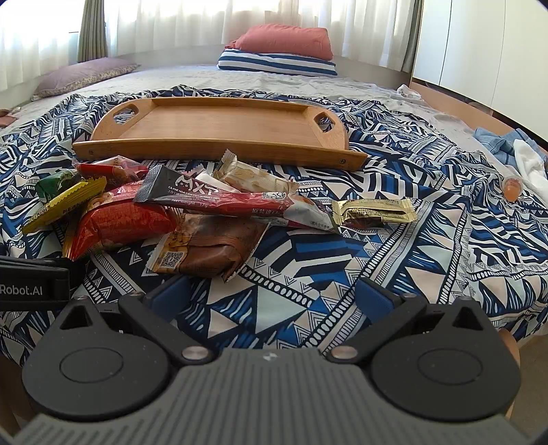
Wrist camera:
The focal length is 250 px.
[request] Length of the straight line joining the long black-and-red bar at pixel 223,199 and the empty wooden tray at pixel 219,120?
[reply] 27 centimeters
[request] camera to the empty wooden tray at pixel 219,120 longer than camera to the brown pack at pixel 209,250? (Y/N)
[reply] Y
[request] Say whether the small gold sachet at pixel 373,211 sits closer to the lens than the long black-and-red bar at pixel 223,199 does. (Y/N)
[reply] N
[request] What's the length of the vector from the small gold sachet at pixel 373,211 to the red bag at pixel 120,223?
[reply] 19 centimeters
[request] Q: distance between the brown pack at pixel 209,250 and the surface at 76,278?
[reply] 9 centimeters
